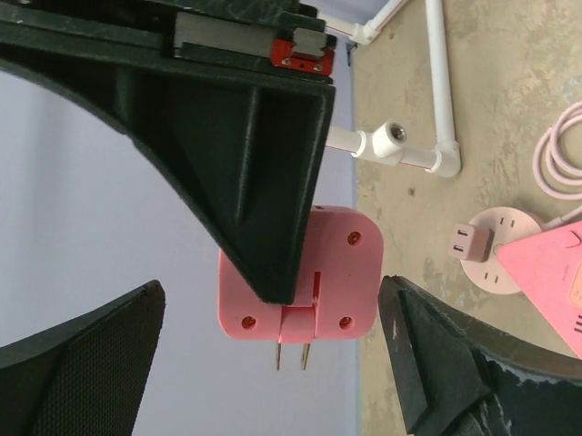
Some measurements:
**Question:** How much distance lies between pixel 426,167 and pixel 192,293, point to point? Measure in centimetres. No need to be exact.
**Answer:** 42 centimetres

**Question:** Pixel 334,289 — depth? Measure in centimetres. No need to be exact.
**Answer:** 16 centimetres

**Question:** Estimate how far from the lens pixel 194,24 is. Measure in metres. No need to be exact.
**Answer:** 0.11 metres

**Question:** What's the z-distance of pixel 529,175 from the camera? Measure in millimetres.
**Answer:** 457 millimetres

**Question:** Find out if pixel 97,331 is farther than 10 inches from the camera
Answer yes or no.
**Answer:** no

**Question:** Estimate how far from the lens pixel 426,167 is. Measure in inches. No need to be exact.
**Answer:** 21 inches

